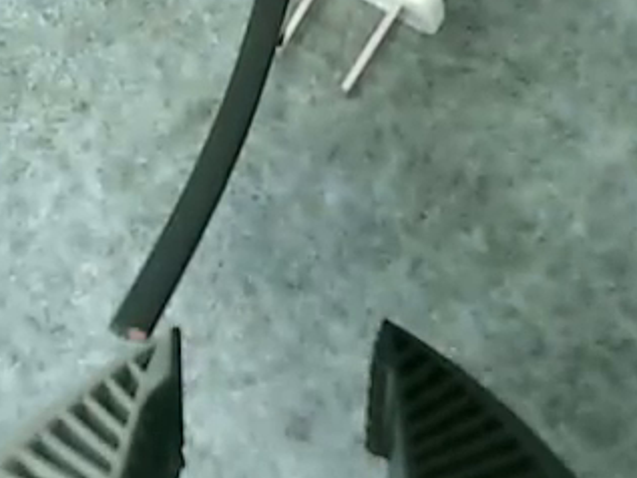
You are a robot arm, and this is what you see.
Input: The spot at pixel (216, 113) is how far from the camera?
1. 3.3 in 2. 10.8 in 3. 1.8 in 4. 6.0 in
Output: 4
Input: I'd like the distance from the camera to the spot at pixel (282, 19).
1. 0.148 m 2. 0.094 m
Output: 1
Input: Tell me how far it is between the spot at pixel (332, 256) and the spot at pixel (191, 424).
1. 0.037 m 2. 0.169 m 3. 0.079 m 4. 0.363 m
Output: 1
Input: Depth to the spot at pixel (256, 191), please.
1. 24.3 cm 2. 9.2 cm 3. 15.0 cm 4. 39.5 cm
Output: 3
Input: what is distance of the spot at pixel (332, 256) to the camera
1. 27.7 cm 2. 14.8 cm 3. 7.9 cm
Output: 2
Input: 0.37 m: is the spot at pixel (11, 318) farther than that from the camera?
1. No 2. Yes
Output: 1
